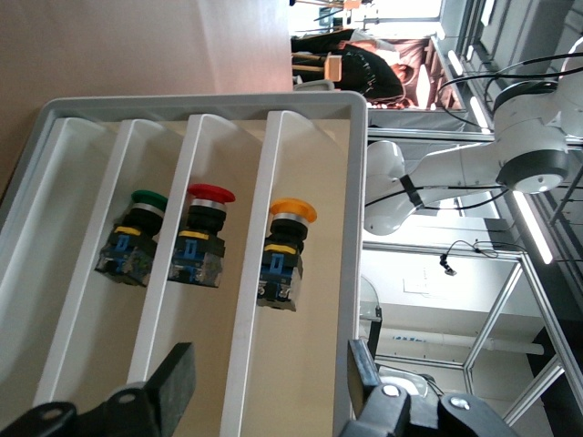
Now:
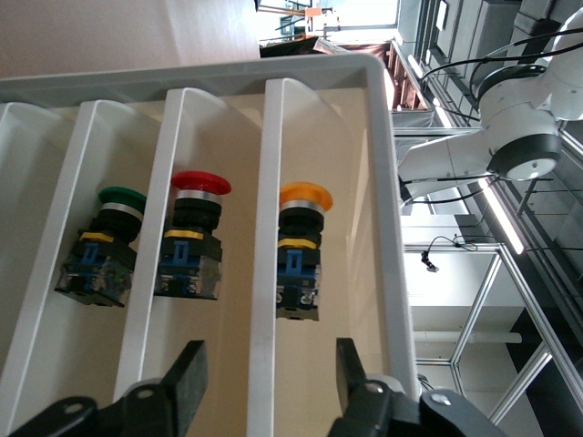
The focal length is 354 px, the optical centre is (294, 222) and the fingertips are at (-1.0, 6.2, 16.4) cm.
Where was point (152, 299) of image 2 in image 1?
[166, 283]
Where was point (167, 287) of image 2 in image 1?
[178, 275]
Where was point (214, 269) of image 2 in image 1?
[216, 263]
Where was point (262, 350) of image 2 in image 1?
[243, 329]
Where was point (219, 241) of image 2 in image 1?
[223, 241]
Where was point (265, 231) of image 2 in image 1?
[254, 238]
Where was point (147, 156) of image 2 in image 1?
[172, 163]
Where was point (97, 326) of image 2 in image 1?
[124, 300]
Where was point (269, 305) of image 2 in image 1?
[251, 296]
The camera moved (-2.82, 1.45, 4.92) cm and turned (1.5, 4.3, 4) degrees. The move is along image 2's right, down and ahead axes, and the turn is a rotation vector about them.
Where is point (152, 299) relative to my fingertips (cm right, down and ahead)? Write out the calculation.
Same point in image 1: (166, 283)
Lens distortion: small
With the camera's turn undone = (166, 283) rotated by (-1.5, -4.3, -4) degrees = (139, 305)
Disparity in x = 139 − 152 = -13 px
Pixels from centre = 139 − 294 = -155 px
Depth = (focal length × move right − pixels from centre × move ahead) ÷ disparity = (354 × (-2.82) − (-155) × 4.92) ÷ (-13) = (-998.28 − (-762.6)) ÷ (-13) = -235.68 ÷ (-13) = 18.1 cm
Right of the camera = (x − centre x) × depth ÷ focal length = (152 − 294) × 18.1 ÷ 354 = -7.3 cm
Down from the camera = (y − centre y) × depth ÷ focal length = (299 − 222) × 18.1 ÷ 354 = 3.9 cm
From the fingertips = (right, down, depth) − fingertips = (-7.3, 3.9, 18.1) − (-1.0, 6.2, 16.4) = (-6.3, -2.3, 1.7) cm
Would closing now pinch that exact spot? no
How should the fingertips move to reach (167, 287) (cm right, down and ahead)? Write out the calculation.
Same point in image 1: (178, 275)
Lens distortion: small
With the camera's turn undone = (178, 275) rotated by (-1.5, -4.3, -4) degrees = (152, 295)
Disparity in x = 152 − 167 = -15 px
Pixels from centre = 152 − 294 = -142 px
Depth = (focal length × move right − pixels from centre × move ahead) ÷ disparity = (354 × (-2.82) − (-142) × 4.92) ÷ (-15) = (-998.28 − (-698.64)) ÷ (-15) = -299.64 ÷ (-15) = 20.0 cm
Right of the camera = (x − centre x) × depth ÷ focal length = (167 − 294) × 20.0 ÷ 354 = -7.2 cm
Down from the camera = (y − centre y) × depth ÷ focal length = (287 − 222) × 20.0 ÷ 354 = 3.7 cm
From the fingertips = (right, down, depth) − fingertips = (-7.2, 3.7, 20.0) − (-1.0, 6.2, 16.4) = (-6.2, -2.5, 3.6) cm
Would closing now pinch that exact spot? no
